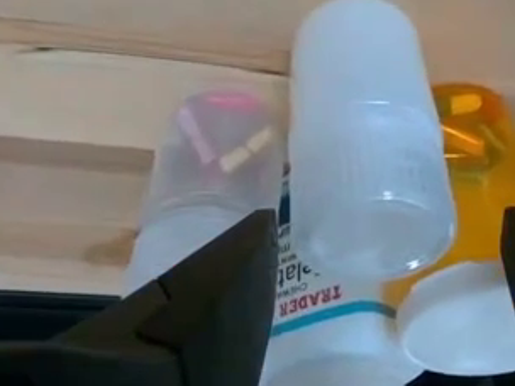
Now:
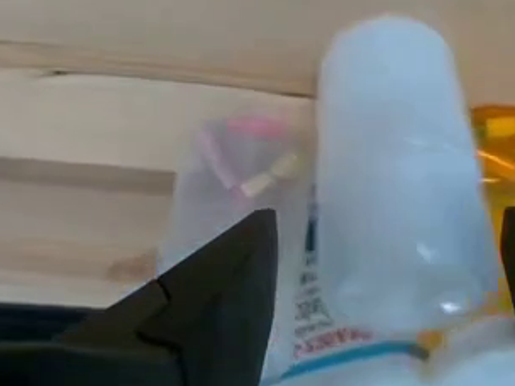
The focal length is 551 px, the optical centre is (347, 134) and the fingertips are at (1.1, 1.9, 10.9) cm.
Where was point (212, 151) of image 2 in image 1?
[191, 127]
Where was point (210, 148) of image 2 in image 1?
[189, 124]
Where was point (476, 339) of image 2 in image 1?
[440, 289]
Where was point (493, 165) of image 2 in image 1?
[457, 140]
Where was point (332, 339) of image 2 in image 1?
[306, 302]
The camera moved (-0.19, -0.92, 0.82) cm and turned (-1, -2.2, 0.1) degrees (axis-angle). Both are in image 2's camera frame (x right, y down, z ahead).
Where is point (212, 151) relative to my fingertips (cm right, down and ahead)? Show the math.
Match in image 1: (191, 127)
Lens distortion: small
Corrected for the turn = (191, 127) rotated by (1, 2.2, -0.1) degrees = (214, 118)
Parallax in y = 118 - 151 = -33 px
Pixels from centre = 118 - 134 = -16 px
Depth = (focal length * move down - pixels from centre * move ahead) / parallax = (551 * (-0.92) - (-16) * 0.82) / (-33) = (-506.92 - (-13.12)) / (-33) = -493.8 / (-33) = 15.0 cm
Right of the camera = (x - centre x) * depth / focal length = (212 - 347) * 15.0 / 551 = -3.7 cm
Down from the camera = (y - centre y) * depth / focal length = (151 - 134) * 15.0 / 551 = 0.5 cm
Offset = (right, down, depth) - fingertips = (-3.7, 0.5, 15.0) - (1.1, 1.9, 10.9) = (-4.8, -1.4, 4.1) cm
Would closing now pinch that exact spot? no
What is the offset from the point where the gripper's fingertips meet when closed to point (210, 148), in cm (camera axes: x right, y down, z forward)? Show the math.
Match in image 1: (189, 124)
Lens distortion: small
Corrected for the turn = (189, 124) rotated by (1, 2.2, -0.1) degrees = (212, 115)
Parallax in y = 115 - 148 = -33 px
Pixels from centre = 115 - 134 = -19 px
Depth = (focal length * move down - pixels from centre * move ahead) / parallax = (551 * (-0.92) - (-19) * 0.82) / (-33) = (-506.92 - (-15.58)) / (-33) = -491.34 / (-33) = 14.9 cm
Right of the camera = (x - centre x) * depth / focal length = (210 - 347) * 14.9 / 551 = -3.7 cm
Down from the camera = (y - centre y) * depth / focal length = (148 - 134) * 14.9 / 551 = 0.4 cm
Offset = (right, down, depth) - fingertips = (-3.7, 0.4, 14.9) - (1.1, 1.9, 10.9) = (-4.8, -1.5, 4.0) cm
Would closing now pinch that exact spot? no
